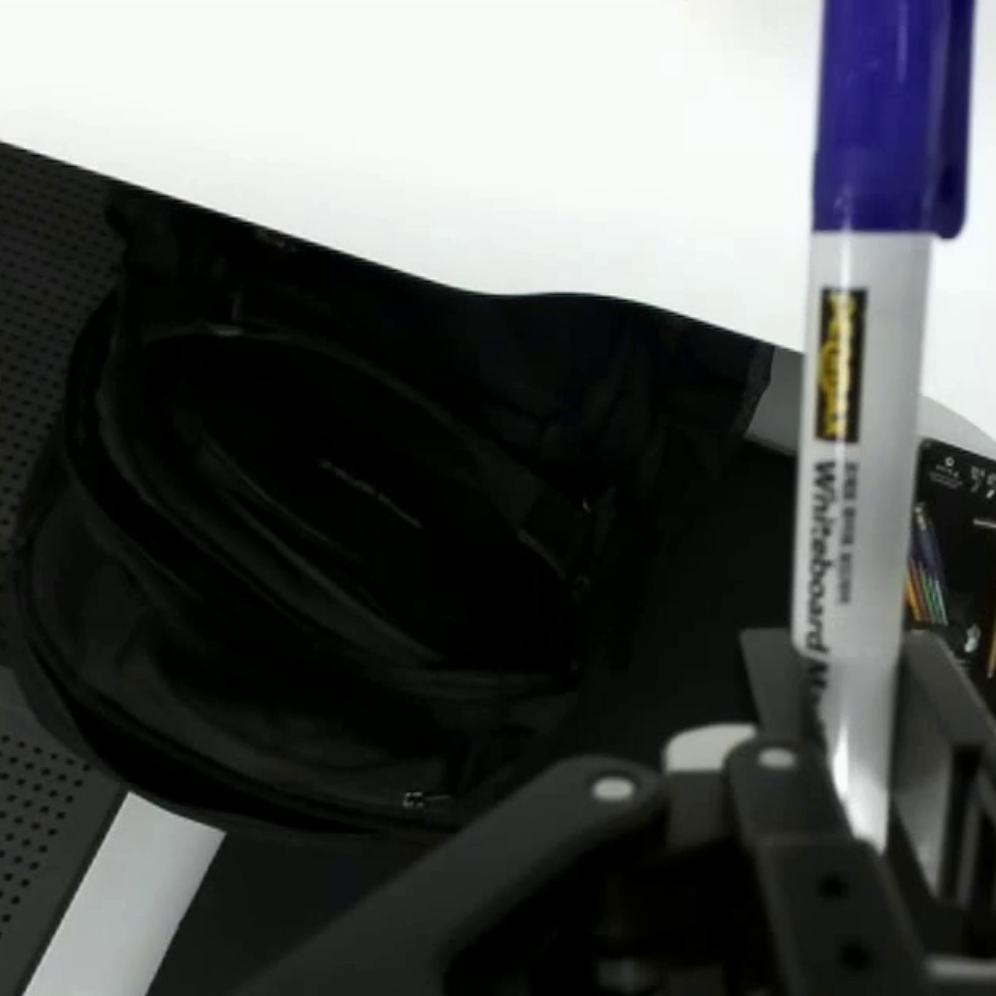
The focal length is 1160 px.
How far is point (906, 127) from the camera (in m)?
0.14
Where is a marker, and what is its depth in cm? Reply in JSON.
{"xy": [867, 395], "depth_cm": 14.4}
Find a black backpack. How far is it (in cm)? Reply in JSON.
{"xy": [333, 521], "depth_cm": 54.8}
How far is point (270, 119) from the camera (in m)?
0.43
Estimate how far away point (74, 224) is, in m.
0.80
